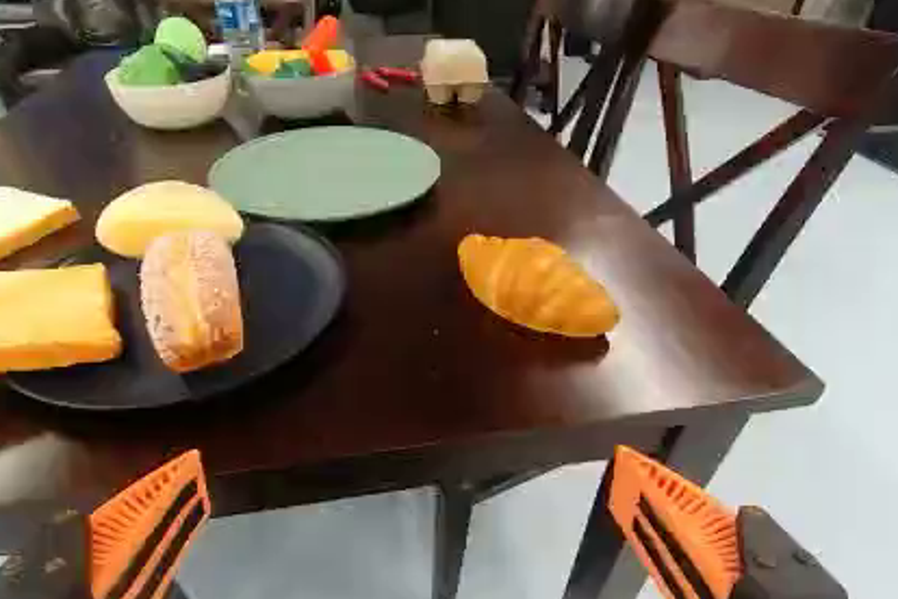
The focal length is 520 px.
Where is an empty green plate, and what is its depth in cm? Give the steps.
Pixel: (328, 172)
Edges: (209, 183), (438, 171)
Size in the image = sqrt((438 - 209)^2 + (183 - 171)^2) = 229 px
True size: about 23.9 cm
Distance = focal length * true size / size in the image = 520 * 23.9 / 229 = 54.3 cm
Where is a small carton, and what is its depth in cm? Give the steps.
Pixel: (456, 68)
Edges: (422, 73), (487, 68)
Size in the image = sqrt((487 - 422)^2 + (73 - 68)^2) = 65 px
True size: about 9.5 cm
Distance = focal length * true size / size in the image = 520 * 9.5 / 65 = 76.0 cm
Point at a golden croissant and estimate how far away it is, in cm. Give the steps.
Pixel: (543, 287)
Edges: (460, 273), (613, 296)
Size in the image = sqrt((613 - 460)^2 + (296 - 273)^2) = 155 px
True size: about 11.2 cm
Distance = focal length * true size / size in the image = 520 * 11.2 / 155 = 37.6 cm
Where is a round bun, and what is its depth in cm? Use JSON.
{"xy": [168, 213], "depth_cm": 40.1}
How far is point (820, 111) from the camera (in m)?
0.539
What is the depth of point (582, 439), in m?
0.322
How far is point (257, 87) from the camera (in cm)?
66.0
